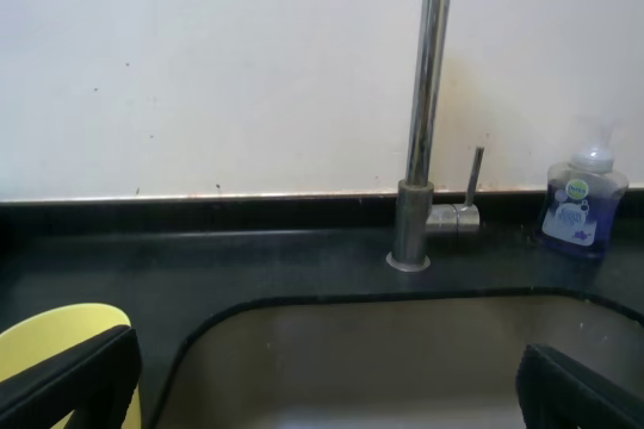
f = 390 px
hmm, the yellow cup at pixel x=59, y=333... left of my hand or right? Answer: left
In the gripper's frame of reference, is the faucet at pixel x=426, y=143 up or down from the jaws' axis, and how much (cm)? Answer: down: 4.4
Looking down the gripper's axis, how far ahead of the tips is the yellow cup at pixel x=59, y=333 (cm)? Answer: 10.9
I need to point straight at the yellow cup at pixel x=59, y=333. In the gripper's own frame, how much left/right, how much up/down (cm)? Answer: left: 17.3; down: 10.4
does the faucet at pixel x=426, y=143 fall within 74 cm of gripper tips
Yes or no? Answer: Yes.
